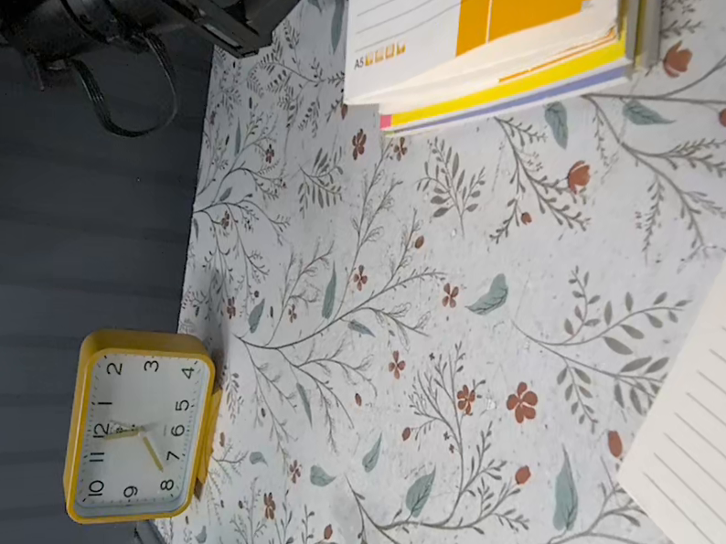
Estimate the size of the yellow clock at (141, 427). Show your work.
Real size ≈ 15.5 cm
Endpoints: (129, 521), (154, 333)
Apparent size = √((154 - 129)² + (521 - 333)²) = 190 px
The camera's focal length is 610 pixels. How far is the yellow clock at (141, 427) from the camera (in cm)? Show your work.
Depth = focal length · real size / apparent size = 610 · 15.5 / 190 = 49.8 cm
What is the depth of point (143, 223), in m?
0.626
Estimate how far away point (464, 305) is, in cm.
30.7
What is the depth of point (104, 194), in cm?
59.9
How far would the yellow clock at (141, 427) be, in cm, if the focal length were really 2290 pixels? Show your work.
Depth = focal length · real size / apparent size = 2290 · 15.5 / 190 = 186.8 cm
